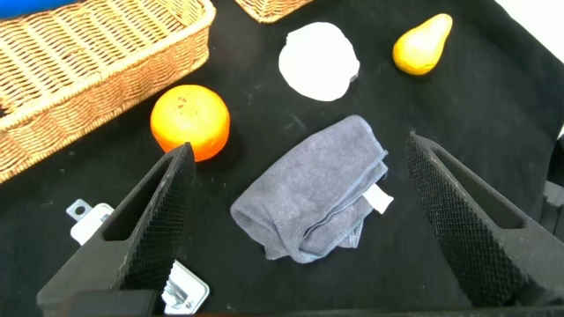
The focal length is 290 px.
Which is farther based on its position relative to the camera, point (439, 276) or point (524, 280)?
point (439, 276)

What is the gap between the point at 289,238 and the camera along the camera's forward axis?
0.249 metres

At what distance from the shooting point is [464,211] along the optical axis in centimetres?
8.4

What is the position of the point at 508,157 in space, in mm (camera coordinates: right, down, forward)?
(360, -1, 438)

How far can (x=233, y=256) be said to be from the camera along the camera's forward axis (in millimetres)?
268

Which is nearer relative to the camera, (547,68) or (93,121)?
(93,121)

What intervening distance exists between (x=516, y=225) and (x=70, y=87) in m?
0.281

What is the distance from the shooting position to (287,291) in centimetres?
27.0

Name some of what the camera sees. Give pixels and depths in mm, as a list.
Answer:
- grey folded towel (314, 198): 295 mm

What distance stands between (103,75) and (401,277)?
1.158ft

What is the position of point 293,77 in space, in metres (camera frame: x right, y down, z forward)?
(0.021, -0.104, 0.369)

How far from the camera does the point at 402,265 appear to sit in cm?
31.6

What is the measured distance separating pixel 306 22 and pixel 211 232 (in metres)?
0.325

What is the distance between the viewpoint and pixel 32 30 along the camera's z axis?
0.294 metres

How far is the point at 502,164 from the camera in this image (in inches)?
16.89

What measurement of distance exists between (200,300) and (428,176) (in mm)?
217

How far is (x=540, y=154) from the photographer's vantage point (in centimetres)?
46.2

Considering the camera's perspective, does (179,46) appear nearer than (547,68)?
Yes
